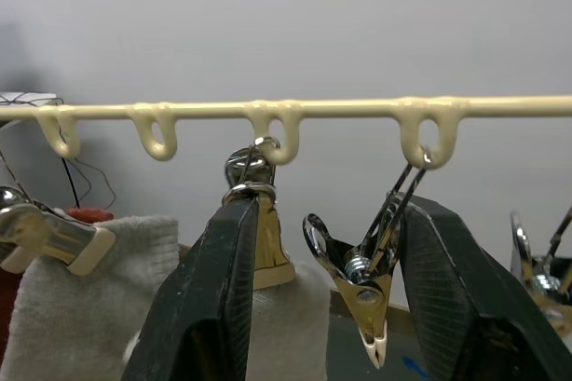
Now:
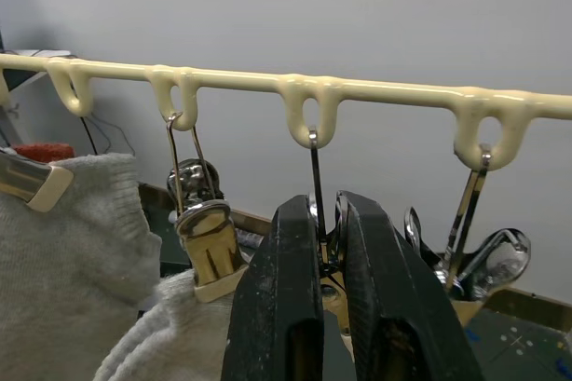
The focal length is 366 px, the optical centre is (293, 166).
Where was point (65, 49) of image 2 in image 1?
[51, 92]
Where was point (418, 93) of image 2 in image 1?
moved
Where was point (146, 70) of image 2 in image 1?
moved
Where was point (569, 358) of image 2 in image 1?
out of view
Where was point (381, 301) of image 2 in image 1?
on the gripper
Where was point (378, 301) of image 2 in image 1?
on the gripper
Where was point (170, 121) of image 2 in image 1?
moved
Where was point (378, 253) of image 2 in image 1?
on the gripper
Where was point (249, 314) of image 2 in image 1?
on the gripper
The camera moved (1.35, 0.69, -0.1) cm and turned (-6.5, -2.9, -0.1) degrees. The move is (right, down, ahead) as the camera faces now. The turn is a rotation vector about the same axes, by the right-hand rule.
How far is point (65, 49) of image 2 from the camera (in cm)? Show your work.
Match in image 1: (51, 92)
Lens distortion: small
Corrected for the turn = (51, 92) rotated by (6.5, 2.9, 0.1) degrees = (70, 50)
Parallax in x = 70 − 65 = 5 px, too small to triangulate
Depth ≈ 94.5 cm
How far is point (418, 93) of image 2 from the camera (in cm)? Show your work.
Match in image 1: it moved, so can't triangulate
Depth ≈ 10.9 cm
